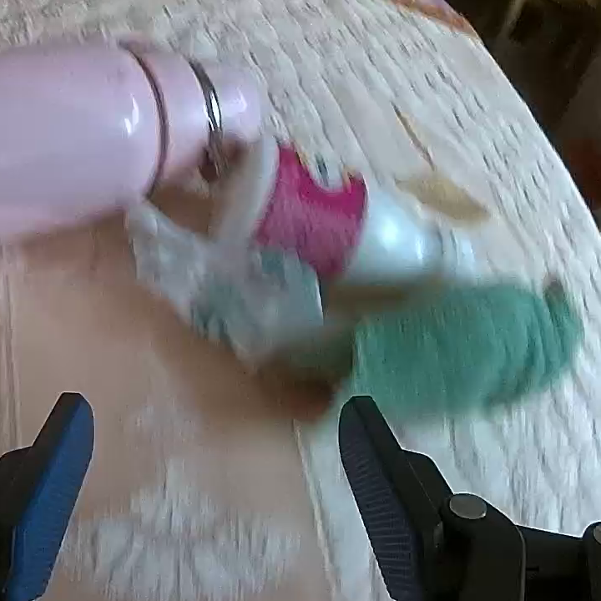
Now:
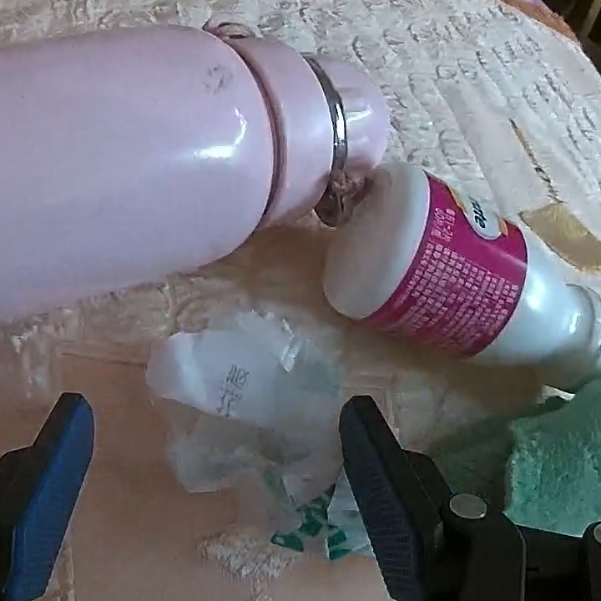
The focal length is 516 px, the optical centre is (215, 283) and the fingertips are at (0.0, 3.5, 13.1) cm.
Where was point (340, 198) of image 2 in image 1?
[215, 165]
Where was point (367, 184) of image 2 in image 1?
[234, 154]
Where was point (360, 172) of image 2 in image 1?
[230, 146]
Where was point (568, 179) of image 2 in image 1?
[448, 152]
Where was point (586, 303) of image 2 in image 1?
[436, 237]
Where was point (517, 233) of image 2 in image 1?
[358, 180]
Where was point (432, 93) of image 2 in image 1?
[319, 87]
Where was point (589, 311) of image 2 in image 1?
[439, 243]
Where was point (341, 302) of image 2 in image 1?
[221, 238]
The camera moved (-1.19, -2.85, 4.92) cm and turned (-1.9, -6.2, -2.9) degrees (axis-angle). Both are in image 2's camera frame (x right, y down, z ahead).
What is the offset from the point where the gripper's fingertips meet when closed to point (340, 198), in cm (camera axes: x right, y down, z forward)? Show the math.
Match in image 1: (215, 165)
Lens distortion: small
Without the rotation = (215, 165) rotated by (1.9, 6.2, 2.9) degrees = (278, 148)
Disparity in x = 278 - 340 = -62 px
Pixels from centre = 278 - 215 = 63 px
Depth = (focal length · move right - pixels from centre · move ahead) / disparity = (516 · (-1.19) - 63 · 4.92) / (-62) = (-614.04 - 309.96) / (-62) = -924 / (-62) = 14.9 cm
Right of the camera ≈ 3.7 cm
Down from the camera ≈ -2.6 cm
Offset = (right, down, depth) - fingertips = (3.7, -2.6, 14.9) - (0.0, 3.5, 13.1) = (3.7, -6.1, 1.8) cm
Between the fingers? no
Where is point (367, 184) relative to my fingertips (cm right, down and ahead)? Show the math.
Match in image 1: (234, 154)
Lens distortion: too large to triangulate
Estimated depth ≈ 13.9 cm
Right of the camera ≈ 4.3 cm
Down from the camera ≈ -2.8 cm
Offset = (right, down, depth) - fingertips = (4.3, -2.8, 13.9) - (0.0, 3.5, 13.1) = (4.3, -6.3, 0.8) cm
Between the fingers? no
